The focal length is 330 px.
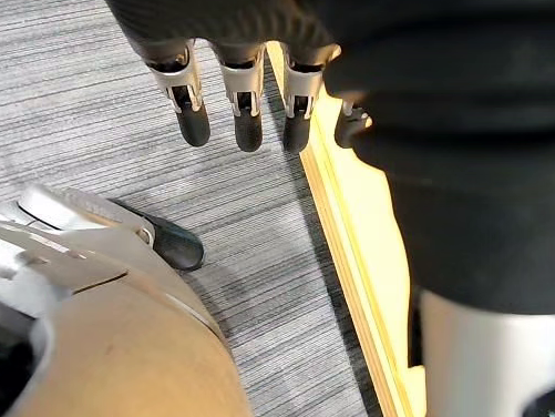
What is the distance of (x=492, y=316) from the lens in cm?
5.8

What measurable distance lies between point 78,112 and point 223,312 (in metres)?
0.430

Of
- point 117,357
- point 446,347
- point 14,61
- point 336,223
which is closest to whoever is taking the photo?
point 446,347

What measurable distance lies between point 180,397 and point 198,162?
528mm

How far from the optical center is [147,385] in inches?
4.54

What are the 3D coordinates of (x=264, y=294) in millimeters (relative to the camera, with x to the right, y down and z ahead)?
(-24, 156, 609)

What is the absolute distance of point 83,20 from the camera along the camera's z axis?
23.09 inches

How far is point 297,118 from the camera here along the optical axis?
15.4 cm

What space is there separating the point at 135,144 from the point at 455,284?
61.6 cm

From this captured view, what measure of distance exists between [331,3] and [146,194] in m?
0.581

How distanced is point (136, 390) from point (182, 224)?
0.506 meters

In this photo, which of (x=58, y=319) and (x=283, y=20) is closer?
(x=283, y=20)

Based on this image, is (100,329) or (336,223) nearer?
(100,329)

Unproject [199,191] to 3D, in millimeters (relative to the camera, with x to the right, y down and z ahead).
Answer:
(-142, -32, 609)

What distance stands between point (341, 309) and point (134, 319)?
0.544 m

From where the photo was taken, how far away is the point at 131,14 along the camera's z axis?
0.079m

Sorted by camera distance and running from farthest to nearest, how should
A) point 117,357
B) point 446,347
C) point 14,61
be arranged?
1. point 14,61
2. point 117,357
3. point 446,347

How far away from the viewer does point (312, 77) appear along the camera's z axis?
0.121m

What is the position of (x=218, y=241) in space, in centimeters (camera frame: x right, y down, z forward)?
(-10.6, 5.9, 60.4)

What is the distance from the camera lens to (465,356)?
63mm

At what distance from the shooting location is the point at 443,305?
0.064m

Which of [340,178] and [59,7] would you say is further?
[59,7]

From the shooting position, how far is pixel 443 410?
2.76 inches
